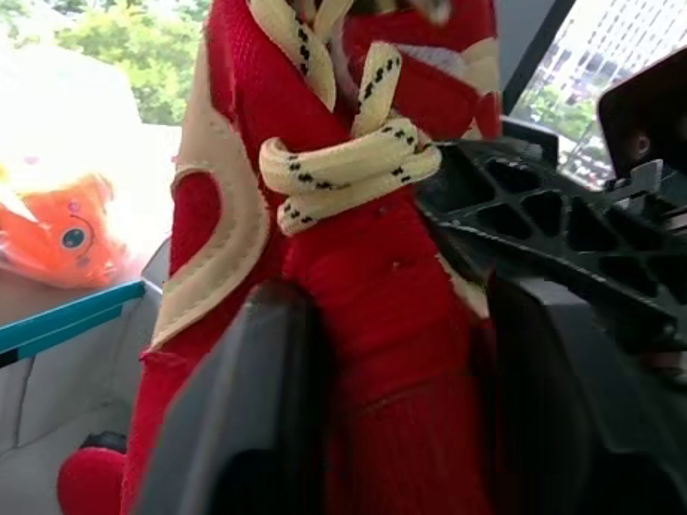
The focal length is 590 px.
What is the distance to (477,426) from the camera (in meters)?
0.082

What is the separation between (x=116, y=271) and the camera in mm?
395

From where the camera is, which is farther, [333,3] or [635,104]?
[635,104]

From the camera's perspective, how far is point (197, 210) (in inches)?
4.19

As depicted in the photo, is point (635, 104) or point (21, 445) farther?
point (21, 445)

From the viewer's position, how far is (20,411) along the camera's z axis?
0.339 metres

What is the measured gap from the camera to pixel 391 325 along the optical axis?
0.082 m

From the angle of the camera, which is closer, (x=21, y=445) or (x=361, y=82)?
(x=361, y=82)

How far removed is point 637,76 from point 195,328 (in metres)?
0.133

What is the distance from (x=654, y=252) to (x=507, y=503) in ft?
0.201

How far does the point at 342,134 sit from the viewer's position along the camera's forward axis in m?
0.088

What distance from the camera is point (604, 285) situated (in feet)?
0.328

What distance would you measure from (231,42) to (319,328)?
0.050m

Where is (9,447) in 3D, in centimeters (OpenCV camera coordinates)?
(-19.3, 11.0, 34.1)

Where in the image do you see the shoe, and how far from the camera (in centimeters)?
[353, 289], 8.3 centimeters

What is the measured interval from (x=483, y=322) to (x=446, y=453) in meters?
0.021

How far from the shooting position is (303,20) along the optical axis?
9.6cm

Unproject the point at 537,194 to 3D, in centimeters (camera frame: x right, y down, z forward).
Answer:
(3.6, -1.2, 10.9)
